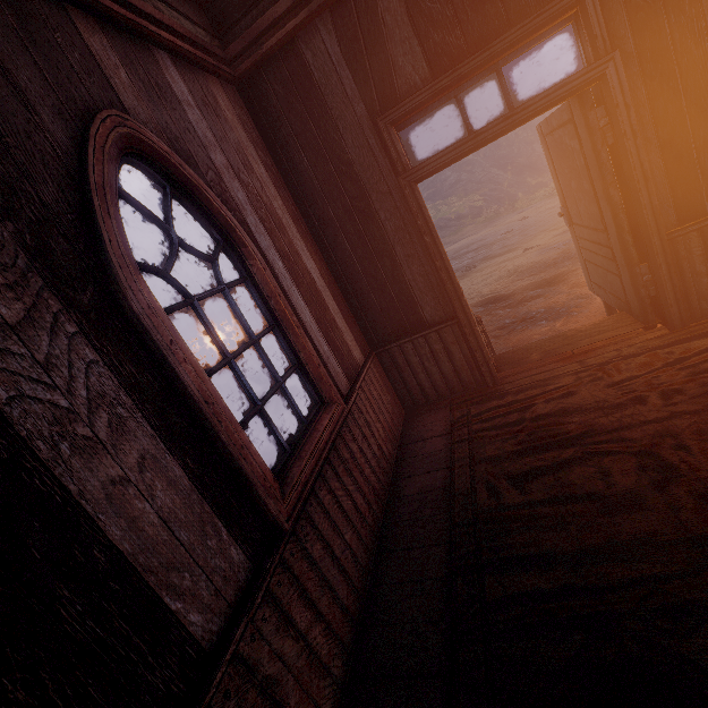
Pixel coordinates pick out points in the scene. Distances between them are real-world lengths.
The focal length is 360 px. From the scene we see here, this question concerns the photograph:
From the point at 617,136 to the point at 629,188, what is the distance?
418mm

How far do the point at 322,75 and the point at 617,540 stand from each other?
402cm

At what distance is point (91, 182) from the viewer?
1.55 meters

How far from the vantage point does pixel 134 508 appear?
1335 mm

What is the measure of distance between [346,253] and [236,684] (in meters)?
3.33

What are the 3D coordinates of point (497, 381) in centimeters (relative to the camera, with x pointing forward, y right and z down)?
(383, 152, 29)

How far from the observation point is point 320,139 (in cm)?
340

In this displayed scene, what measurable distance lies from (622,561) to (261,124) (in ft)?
14.0

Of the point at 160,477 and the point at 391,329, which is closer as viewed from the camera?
the point at 160,477

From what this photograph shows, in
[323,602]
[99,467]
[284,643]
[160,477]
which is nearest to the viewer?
[99,467]

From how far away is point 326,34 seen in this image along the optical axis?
3.06m

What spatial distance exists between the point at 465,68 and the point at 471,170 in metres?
32.5

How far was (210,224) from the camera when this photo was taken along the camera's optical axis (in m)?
2.34

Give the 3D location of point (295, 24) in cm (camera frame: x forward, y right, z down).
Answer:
(301, -49, -276)

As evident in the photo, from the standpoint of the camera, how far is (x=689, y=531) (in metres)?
1.77

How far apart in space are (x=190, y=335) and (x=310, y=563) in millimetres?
27407

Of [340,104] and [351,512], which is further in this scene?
[340,104]

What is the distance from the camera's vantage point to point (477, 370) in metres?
3.88

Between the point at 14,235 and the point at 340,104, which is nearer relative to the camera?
the point at 14,235

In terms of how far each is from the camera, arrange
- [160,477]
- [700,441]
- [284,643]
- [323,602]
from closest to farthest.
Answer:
[160,477] < [284,643] < [323,602] < [700,441]

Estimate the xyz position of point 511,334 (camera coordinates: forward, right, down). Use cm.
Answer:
(713, 310, -38)

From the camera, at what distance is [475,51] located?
287 cm

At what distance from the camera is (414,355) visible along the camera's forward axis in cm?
398
